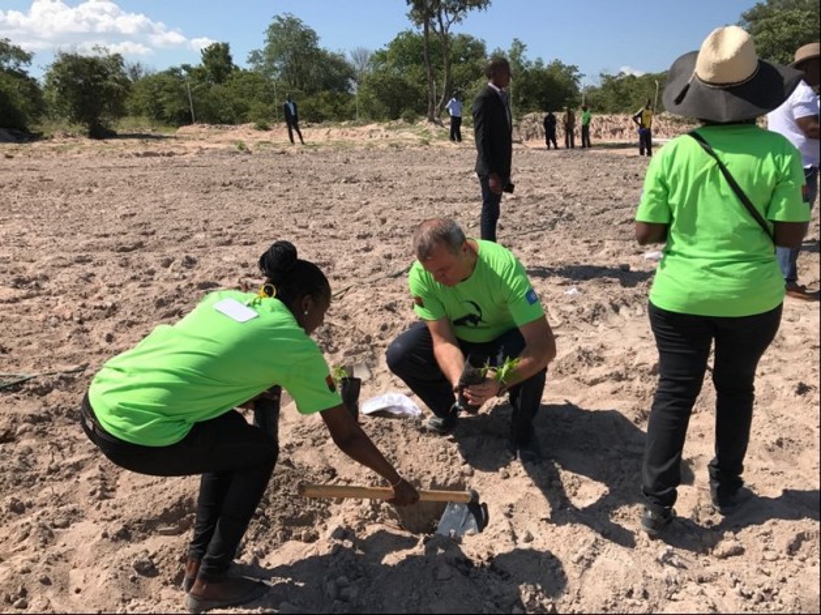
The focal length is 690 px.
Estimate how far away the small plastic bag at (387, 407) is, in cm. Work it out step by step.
Edges: (360, 406), (422, 411)
Actual size: about 31.7 cm
Apparent size = sqrt((422 - 360)^2 + (411 - 406)^2) = 62 px
Depth = focal length * actual size / apparent size = 690 * 31.7 / 62 = 352.8 cm
